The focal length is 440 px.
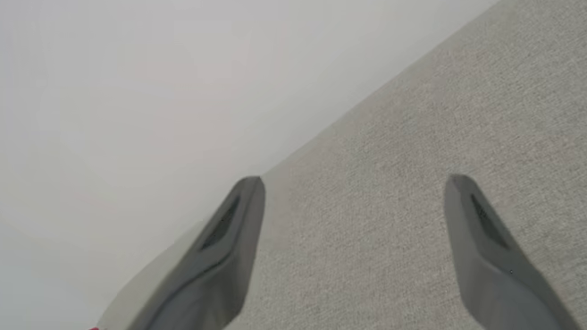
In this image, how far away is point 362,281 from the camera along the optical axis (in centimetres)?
28.3

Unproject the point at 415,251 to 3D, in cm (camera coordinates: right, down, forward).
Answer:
(7.2, 5.1, 26.2)

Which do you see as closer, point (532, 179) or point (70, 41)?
point (532, 179)

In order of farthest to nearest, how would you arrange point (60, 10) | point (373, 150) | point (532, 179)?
point (60, 10) > point (373, 150) > point (532, 179)

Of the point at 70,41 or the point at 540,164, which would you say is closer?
the point at 540,164

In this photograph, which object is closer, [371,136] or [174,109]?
[371,136]

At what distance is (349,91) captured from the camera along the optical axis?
2.049ft

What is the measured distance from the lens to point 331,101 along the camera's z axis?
63.9 centimetres

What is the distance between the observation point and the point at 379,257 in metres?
0.283

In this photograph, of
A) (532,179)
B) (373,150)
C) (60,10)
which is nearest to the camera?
(532,179)

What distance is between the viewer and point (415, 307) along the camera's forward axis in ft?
0.794

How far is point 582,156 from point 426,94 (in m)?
0.159

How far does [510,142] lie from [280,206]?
234mm

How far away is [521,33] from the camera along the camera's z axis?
0.306 m

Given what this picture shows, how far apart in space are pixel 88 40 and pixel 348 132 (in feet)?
1.366

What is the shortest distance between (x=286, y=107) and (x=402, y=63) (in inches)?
7.15

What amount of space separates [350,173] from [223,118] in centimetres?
35.9

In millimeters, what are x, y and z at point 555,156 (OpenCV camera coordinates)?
(137, -4, 220)

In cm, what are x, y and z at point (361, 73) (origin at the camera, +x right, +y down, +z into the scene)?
(9.5, -12.6, 60.5)

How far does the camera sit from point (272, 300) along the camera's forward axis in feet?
1.150

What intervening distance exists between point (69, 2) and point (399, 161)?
1.660ft

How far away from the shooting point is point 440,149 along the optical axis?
0.295 m

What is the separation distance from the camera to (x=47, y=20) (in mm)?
616
